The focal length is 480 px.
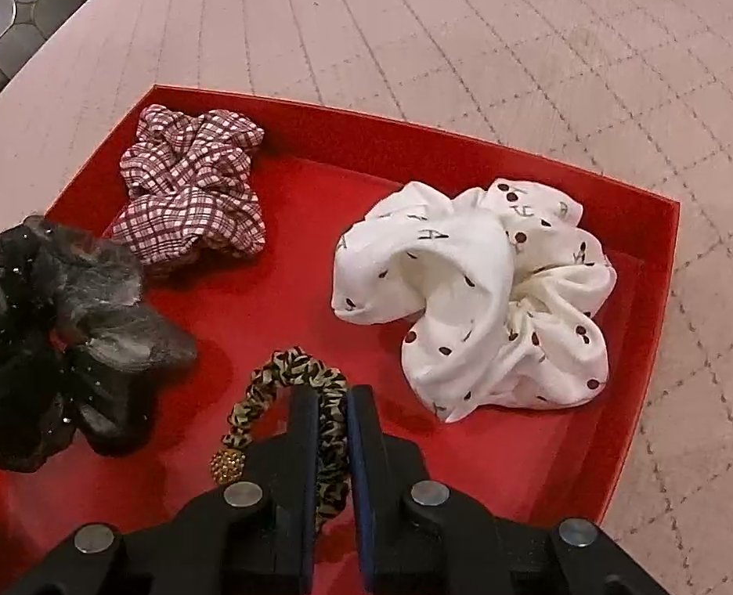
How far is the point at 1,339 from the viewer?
0.391 ft

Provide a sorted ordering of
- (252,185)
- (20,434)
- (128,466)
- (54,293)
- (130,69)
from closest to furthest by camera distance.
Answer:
1. (20,434)
2. (54,293)
3. (128,466)
4. (252,185)
5. (130,69)

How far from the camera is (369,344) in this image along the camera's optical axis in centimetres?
15.9

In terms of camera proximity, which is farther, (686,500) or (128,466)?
(128,466)

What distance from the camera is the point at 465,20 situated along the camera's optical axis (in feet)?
0.77

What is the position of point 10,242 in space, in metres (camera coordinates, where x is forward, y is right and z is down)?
(0.129, -0.120, -0.017)

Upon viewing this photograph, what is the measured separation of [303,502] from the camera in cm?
7.9

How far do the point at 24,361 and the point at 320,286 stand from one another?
105mm

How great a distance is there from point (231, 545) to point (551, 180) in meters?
0.14

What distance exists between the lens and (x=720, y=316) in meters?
0.14

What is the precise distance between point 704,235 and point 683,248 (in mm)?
13

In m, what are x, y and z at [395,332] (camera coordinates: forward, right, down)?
(0.158, 0.009, 0.012)

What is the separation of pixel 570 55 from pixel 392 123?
4.83 inches

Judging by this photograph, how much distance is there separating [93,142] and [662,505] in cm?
34.9

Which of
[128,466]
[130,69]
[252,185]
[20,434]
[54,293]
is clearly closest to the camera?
[20,434]

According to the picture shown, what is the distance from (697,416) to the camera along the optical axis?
128mm

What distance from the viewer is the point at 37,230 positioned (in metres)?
0.14

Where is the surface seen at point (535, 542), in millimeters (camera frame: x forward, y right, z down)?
(72, 30, 42)

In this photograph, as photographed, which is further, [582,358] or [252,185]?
[252,185]

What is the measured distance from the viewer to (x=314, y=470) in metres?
0.09

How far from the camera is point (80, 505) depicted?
0.494 ft

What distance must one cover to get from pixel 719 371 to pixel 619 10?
210 mm

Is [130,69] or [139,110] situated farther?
[130,69]
